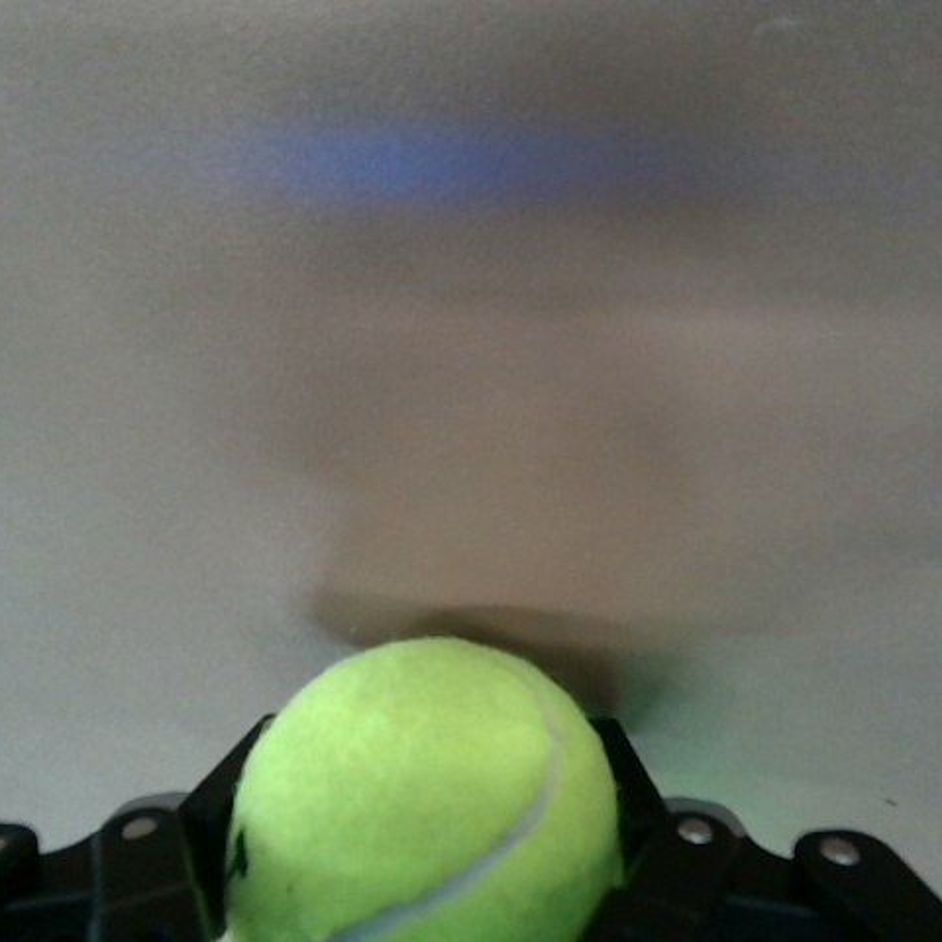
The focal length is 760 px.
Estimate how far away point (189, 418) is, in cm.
12.5
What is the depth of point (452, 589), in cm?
14.0
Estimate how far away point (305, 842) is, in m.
0.11
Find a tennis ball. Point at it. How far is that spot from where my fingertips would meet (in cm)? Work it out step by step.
Where the fingertips would meet: at (445, 750), depth ≈ 16.4 cm
Tennis ball: at (426, 795), depth ≈ 10.8 cm
Forward = object depth - fingertip depth = 10.8 - 16.4 = -5.6 cm
Right of the fingertips ≈ 0.1 cm
Down from the fingertips ≈ -1.4 cm
Distance = √(forward² + right² + down²) = √((-5.6)² + 0.1² + (-1.4)²) = 5.8 cm
